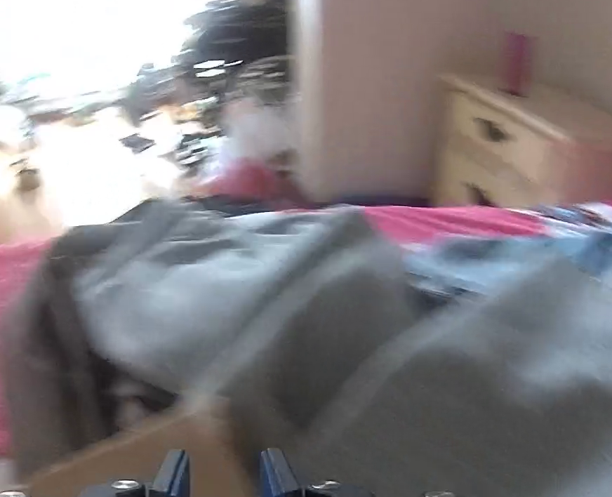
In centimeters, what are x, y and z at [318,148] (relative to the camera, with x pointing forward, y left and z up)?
(155.3, -4.1, 30.2)

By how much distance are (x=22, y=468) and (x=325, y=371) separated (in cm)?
23.2

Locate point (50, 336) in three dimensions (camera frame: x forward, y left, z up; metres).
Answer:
(0.329, 0.178, -0.058)

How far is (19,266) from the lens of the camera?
492 millimetres

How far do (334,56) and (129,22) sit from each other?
129.3 cm

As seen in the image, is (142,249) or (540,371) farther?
(142,249)

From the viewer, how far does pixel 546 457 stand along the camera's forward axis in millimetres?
200

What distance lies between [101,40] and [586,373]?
99.34 inches

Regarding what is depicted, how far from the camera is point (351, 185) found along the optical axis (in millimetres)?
1622

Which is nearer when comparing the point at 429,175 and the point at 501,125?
the point at 501,125

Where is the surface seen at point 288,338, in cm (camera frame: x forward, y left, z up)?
(22.5, 0.8, -3.9)

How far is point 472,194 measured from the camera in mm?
1323

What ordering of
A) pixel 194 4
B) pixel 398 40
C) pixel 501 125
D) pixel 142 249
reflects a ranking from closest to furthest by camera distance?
pixel 142 249 < pixel 501 125 < pixel 398 40 < pixel 194 4

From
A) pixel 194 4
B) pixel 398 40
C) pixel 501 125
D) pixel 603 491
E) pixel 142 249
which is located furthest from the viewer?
pixel 194 4

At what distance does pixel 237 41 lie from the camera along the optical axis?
180.8 cm

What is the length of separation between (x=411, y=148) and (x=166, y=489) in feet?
5.100

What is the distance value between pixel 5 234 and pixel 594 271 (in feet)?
5.450

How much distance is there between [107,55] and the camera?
2269 millimetres

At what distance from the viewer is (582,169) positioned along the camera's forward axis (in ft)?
3.179

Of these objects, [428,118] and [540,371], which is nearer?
[540,371]

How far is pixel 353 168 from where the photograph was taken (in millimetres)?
1594

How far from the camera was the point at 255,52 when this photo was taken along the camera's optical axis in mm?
1816
